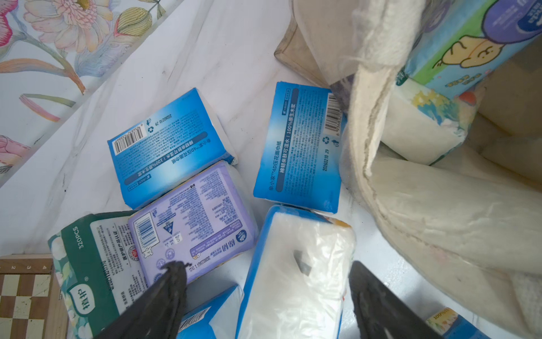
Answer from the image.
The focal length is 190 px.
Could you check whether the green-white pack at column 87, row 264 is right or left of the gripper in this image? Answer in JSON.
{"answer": "left"}
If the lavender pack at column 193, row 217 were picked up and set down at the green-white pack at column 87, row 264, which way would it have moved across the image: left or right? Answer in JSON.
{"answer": "left"}
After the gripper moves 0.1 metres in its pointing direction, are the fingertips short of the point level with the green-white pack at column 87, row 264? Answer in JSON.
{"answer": false}
